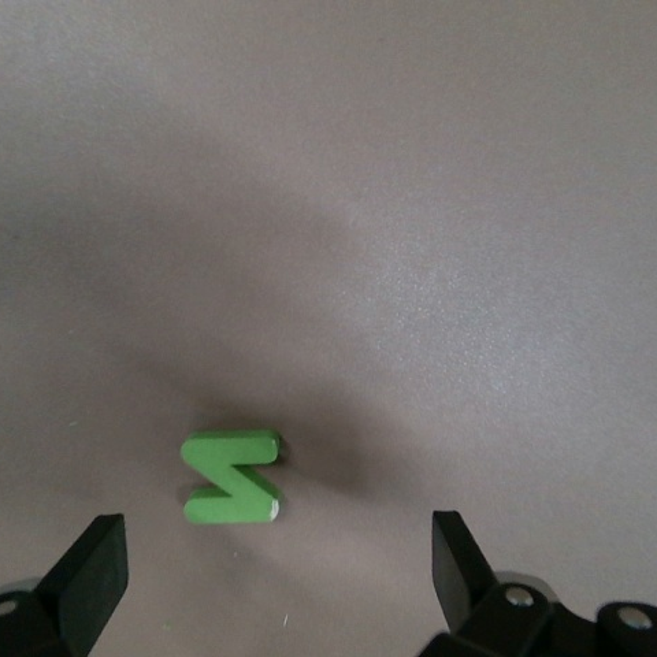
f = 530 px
(1) Is the tool tip left of the green zigzag letter? (yes/no)
Solution: no
(2) Tool tip moves 25 millimeters along its heading. Still short of the green zigzag letter afterwards? (yes/no)
Solution: no
